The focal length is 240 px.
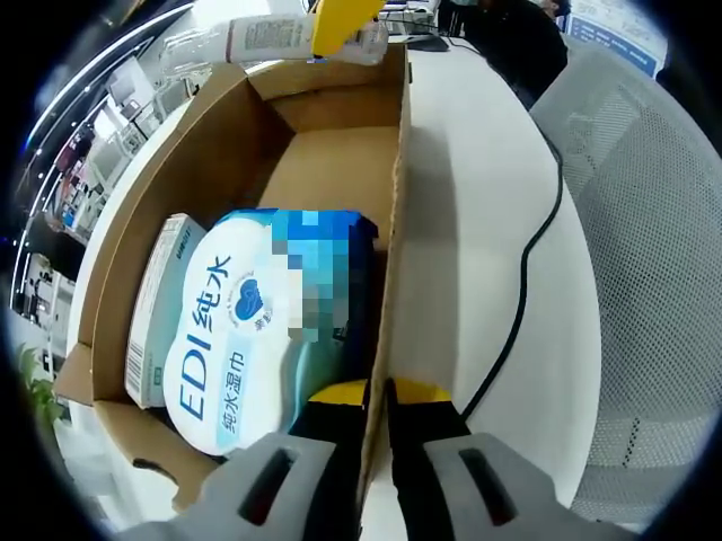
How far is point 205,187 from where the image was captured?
0.137m

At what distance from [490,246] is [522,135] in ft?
0.509

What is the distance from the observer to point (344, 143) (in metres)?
0.195

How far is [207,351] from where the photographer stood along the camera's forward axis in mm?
74

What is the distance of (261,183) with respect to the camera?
0.189m

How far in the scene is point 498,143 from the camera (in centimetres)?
17.8

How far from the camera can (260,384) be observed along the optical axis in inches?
2.71

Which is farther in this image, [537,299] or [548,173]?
[548,173]

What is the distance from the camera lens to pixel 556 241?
136 mm

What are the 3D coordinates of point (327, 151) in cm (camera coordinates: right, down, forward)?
(-4.3, -11.2, 19.4)

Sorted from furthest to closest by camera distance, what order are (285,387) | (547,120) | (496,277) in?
(547,120), (496,277), (285,387)

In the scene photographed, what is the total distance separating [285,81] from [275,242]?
175 mm

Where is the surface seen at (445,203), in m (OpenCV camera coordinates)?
(0.049, -0.050, 0.157)

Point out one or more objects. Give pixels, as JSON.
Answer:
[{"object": "grey mesh chair", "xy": [656, 225]}, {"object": "black cable", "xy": [530, 248]}]

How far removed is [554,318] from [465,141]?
0.541 feet

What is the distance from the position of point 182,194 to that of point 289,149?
123 mm

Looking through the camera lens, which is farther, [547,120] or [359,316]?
[547,120]

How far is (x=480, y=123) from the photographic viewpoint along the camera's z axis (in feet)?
0.631
